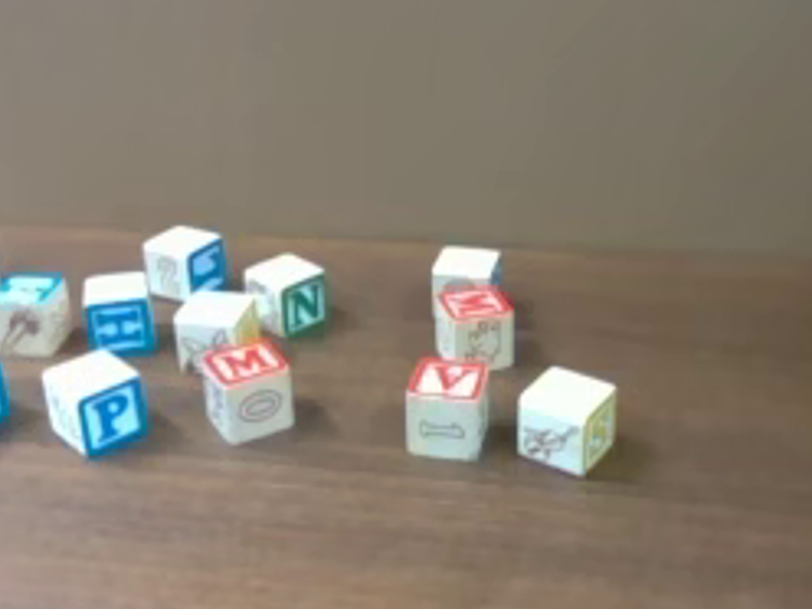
The width of the pale wooden letter cube at (450, 384) is 34 mm.
